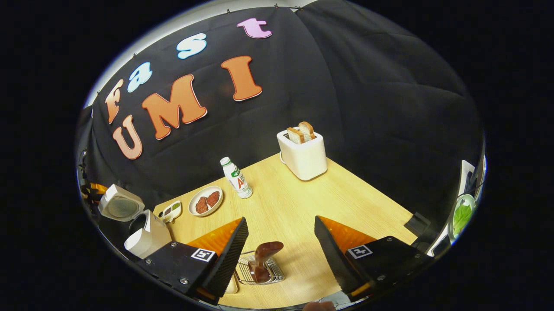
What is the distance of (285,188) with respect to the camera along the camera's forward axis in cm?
49.0

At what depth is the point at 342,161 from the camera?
1.002 m

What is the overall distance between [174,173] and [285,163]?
0.695 m

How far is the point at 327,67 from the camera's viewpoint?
663mm

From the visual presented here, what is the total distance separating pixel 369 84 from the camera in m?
0.498

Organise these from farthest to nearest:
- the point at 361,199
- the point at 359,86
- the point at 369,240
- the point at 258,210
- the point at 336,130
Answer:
the point at 336,130, the point at 359,86, the point at 258,210, the point at 361,199, the point at 369,240

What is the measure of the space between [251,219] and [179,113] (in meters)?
0.677

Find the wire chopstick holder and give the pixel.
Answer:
[259, 270]

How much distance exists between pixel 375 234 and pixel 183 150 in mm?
920

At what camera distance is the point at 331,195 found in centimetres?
38.2

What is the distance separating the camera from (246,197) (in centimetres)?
50.4

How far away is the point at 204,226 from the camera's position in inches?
16.51

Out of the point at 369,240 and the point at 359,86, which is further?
the point at 359,86

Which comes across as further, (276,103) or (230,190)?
(276,103)

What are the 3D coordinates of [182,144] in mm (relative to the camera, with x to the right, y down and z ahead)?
(-534, -89, 639)

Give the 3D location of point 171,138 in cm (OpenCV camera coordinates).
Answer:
(-59.7, -13.0, 59.7)

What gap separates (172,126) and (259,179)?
58.2 cm

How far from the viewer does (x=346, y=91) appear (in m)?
0.662
